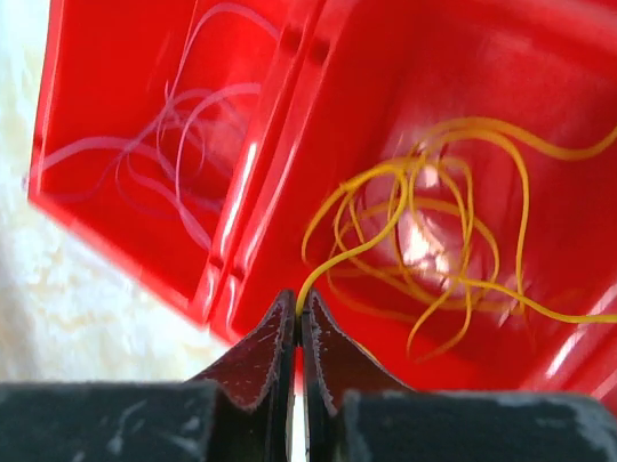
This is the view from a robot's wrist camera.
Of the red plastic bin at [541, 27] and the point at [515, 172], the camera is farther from the point at [515, 172].
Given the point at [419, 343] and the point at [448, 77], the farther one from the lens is the point at [419, 343].
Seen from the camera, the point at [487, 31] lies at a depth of 18.4 cm.
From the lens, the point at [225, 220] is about 17.3 cm away.
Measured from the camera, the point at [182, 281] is 20.2 cm away.
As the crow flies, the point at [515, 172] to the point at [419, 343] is 9.6 cm.
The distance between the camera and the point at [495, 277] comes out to 20.9 cm.
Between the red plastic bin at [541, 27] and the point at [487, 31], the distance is 3.9 cm.
